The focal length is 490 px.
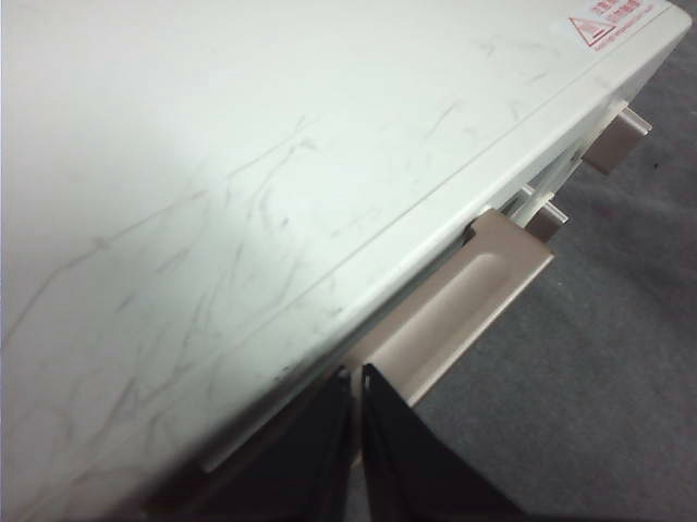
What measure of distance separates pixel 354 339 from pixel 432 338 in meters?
0.023

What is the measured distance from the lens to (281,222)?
5.49 inches

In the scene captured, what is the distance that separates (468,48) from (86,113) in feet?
0.440

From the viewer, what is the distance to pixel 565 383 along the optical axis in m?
0.352

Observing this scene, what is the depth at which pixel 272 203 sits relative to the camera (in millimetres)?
142

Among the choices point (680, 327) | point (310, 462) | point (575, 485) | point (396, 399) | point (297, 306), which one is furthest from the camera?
point (680, 327)

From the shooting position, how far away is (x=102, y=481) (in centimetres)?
10.4

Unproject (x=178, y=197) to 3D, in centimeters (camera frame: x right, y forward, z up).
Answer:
(-5.0, 13.9, 1.8)

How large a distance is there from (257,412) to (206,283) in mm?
35

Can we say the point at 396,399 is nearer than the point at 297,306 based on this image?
Yes

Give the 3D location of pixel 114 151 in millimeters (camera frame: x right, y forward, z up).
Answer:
(-70, 143, 32)

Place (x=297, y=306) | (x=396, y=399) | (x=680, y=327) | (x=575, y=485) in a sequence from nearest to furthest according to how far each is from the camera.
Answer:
1. (x=396, y=399)
2. (x=297, y=306)
3. (x=575, y=485)
4. (x=680, y=327)

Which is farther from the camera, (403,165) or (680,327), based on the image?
(680,327)

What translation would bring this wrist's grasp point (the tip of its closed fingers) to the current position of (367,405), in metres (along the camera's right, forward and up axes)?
(0.001, -0.025, 0.001)

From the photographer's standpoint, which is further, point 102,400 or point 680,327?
point 680,327

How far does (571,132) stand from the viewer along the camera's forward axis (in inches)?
7.42

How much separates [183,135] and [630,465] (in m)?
0.341

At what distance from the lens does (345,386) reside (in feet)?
0.349

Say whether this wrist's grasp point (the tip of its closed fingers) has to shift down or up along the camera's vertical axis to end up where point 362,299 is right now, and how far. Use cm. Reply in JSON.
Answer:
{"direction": "up", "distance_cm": 1.9}

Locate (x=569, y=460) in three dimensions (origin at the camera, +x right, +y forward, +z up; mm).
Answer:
(139, 325, -130)

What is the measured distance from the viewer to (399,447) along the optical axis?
8.1 centimetres

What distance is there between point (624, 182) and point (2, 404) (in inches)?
19.23

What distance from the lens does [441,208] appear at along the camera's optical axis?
15.0 cm

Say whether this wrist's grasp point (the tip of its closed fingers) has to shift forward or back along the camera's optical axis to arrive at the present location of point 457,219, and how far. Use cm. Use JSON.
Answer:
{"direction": "forward", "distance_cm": 2.7}

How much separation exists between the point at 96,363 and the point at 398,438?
74mm

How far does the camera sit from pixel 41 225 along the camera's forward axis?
0.129 meters

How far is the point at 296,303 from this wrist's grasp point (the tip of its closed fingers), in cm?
2.5
